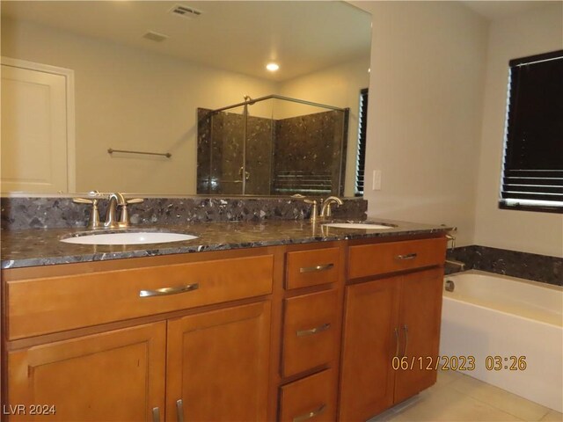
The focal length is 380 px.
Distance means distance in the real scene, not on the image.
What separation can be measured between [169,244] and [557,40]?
3.04 metres

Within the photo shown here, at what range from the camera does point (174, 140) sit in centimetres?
161

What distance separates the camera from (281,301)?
1271 mm

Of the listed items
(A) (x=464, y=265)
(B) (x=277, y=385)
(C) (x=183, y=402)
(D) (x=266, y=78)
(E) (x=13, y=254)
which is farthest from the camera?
(A) (x=464, y=265)

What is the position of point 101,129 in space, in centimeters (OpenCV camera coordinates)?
(-69, -31, 145)

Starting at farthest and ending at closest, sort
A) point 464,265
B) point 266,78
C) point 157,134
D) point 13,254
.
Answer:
point 464,265 → point 266,78 → point 157,134 → point 13,254

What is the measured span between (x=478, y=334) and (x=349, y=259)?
4.20 feet

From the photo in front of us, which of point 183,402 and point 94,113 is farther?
point 94,113

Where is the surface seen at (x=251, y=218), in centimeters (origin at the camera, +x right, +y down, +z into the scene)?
(-15, 4, 181)

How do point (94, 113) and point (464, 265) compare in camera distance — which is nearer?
point (94, 113)

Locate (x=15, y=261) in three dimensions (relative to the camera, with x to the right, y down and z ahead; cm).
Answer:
(-57, 11, 81)

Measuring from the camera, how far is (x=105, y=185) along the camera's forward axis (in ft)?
4.79

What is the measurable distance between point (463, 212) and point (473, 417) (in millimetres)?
1614

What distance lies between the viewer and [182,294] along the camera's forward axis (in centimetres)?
104

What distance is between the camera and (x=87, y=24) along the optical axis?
1393mm

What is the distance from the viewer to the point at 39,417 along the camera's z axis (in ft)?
2.82

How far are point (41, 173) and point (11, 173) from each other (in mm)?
87

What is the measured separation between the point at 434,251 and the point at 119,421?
144 centimetres

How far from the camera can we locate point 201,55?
1.66 metres

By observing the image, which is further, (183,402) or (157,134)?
(157,134)

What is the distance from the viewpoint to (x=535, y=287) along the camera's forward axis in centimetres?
262

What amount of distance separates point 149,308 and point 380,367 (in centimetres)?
109

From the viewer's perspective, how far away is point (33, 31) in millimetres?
1300
